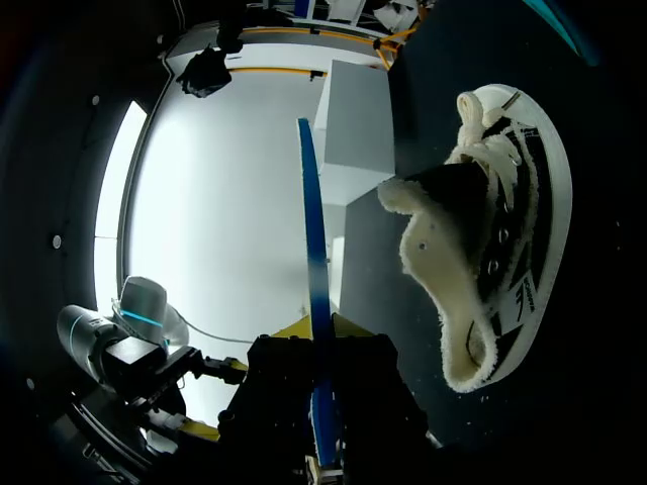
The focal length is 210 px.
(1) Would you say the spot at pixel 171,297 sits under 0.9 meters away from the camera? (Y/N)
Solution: N
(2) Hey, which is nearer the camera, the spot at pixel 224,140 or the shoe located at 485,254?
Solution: the shoe located at 485,254
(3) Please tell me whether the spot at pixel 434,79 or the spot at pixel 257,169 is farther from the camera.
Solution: the spot at pixel 257,169
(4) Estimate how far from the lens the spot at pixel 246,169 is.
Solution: 1.48 meters
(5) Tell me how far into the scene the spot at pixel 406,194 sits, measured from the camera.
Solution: 0.10 meters
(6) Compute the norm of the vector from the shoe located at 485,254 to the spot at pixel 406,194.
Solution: 0.05 meters
